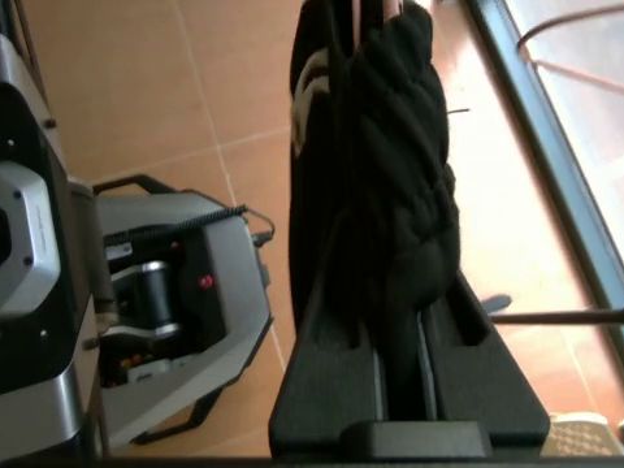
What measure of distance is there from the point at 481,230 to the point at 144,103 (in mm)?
1103

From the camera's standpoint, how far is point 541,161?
1.294 metres

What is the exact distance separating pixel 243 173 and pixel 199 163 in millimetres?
134

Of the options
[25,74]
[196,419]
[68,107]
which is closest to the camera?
[25,74]

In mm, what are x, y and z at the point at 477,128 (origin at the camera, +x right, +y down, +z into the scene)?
(543, -347, 1327)

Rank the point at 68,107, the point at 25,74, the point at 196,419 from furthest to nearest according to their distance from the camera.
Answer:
the point at 68,107
the point at 196,419
the point at 25,74

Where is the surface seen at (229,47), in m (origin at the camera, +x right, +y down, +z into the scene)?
(-0.256, -0.588, 1.345)

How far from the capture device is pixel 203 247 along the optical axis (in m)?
0.978

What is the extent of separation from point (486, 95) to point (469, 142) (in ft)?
0.581

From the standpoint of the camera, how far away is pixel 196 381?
0.925m

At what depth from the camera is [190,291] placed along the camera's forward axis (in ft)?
3.164

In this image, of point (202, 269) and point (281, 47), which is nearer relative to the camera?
point (202, 269)

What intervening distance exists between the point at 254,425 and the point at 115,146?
0.907 m

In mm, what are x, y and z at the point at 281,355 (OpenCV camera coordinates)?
(-84, 350, 1220)

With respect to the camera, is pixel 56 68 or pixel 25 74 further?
pixel 56 68

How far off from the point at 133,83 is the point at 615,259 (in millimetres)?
1594

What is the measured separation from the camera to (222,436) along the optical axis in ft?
3.937

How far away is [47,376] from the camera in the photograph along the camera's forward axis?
1.169 ft

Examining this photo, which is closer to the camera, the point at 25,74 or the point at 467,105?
the point at 25,74

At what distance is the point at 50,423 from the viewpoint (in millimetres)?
343

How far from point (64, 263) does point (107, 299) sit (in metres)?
0.108

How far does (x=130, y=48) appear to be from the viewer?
4.393 feet

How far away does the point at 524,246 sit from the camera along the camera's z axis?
126.3 cm
